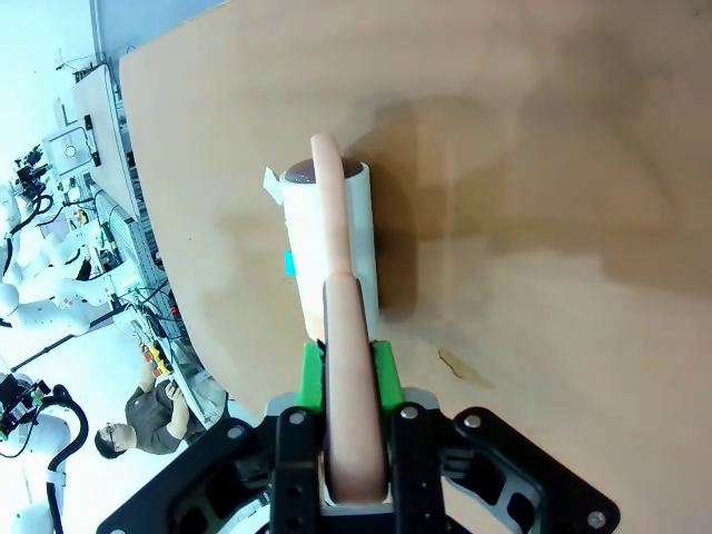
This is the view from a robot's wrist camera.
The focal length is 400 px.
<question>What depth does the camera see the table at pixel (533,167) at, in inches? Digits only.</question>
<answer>5.8</answer>
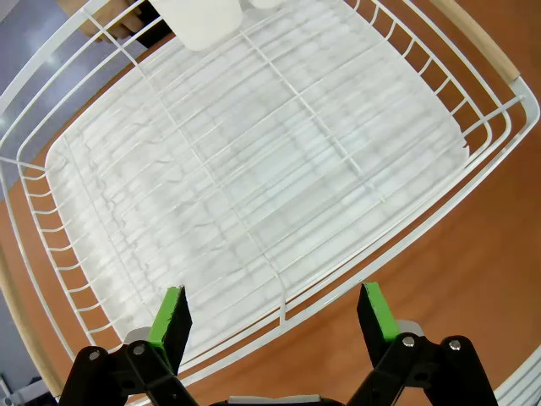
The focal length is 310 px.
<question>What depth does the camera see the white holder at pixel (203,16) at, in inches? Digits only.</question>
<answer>9.3</answer>
